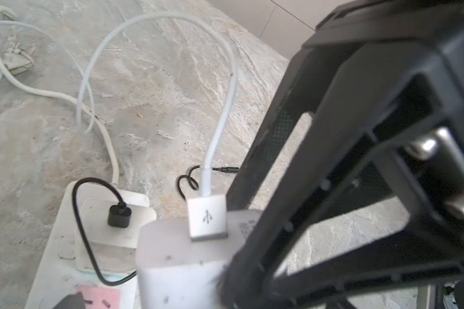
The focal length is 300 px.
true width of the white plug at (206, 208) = 1.4 cm
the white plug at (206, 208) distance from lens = 10.7 cm
